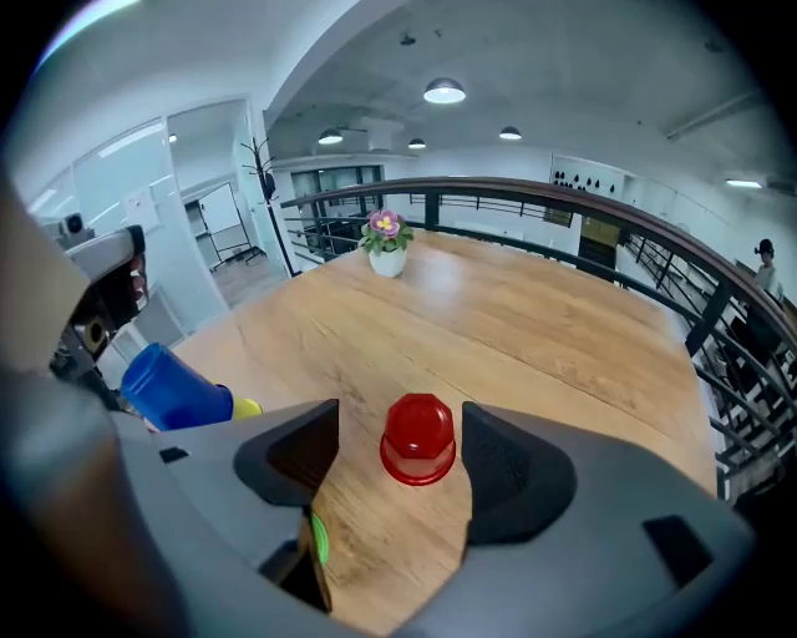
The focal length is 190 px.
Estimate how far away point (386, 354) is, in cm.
26.4
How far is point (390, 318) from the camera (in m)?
0.325
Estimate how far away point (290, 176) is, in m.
3.669
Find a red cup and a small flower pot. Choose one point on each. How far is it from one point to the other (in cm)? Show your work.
Red cup: pixel (419, 450), depth ≈ 10.4 cm
Small flower pot: pixel (389, 264), depth ≈ 41.1 cm
Difference across the image ≈ 20.1 cm
Depth difference = 41.1 − 10.4 = 30.7 cm
Total distance = √(difference across the image² + depth difference²) = √(20.1² + 30.7²) = 36.7 cm
